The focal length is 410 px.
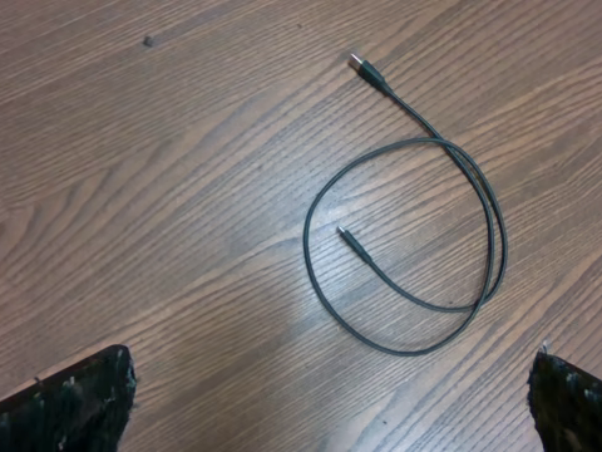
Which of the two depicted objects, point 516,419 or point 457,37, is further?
point 457,37

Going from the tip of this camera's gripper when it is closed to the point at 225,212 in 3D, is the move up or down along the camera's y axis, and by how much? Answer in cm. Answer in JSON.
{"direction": "up", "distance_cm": 4.5}

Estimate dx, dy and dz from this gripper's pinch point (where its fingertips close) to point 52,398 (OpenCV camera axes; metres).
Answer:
(-0.050, -0.005, -0.023)

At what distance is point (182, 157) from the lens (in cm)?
36.1

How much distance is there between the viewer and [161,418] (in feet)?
1.082

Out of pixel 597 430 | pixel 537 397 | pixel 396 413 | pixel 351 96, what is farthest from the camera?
pixel 351 96

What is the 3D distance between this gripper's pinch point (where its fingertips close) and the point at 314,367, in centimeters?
25.8

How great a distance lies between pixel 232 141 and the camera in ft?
1.197

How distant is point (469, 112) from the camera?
1.235 feet

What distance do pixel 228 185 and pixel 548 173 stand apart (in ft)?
0.984

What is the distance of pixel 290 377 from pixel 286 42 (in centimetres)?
29.8

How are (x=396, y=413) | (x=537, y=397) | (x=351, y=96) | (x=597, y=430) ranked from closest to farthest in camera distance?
(x=597, y=430)
(x=537, y=397)
(x=396, y=413)
(x=351, y=96)

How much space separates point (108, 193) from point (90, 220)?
0.026 metres

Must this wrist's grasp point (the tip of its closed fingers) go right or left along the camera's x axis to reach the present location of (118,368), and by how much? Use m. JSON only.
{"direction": "left", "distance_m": 0.047}

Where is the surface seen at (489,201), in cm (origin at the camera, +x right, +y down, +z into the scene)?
(17.6, -2.3, 36.5)

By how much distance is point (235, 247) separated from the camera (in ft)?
1.152

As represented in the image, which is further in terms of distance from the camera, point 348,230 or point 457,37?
point 457,37

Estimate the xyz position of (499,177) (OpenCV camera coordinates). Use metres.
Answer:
(0.188, -0.046, 0.368)

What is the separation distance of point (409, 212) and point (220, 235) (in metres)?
0.167

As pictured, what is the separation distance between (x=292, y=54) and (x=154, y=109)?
0.133 meters

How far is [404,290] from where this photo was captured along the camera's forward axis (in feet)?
1.148

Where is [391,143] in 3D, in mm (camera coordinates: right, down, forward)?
(84, -75, 368)

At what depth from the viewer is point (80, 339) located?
337 mm

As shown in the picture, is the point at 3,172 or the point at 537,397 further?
the point at 3,172

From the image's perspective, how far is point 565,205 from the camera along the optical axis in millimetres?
366

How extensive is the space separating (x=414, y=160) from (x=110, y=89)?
10.81 inches

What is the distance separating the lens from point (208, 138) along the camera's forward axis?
1.196ft
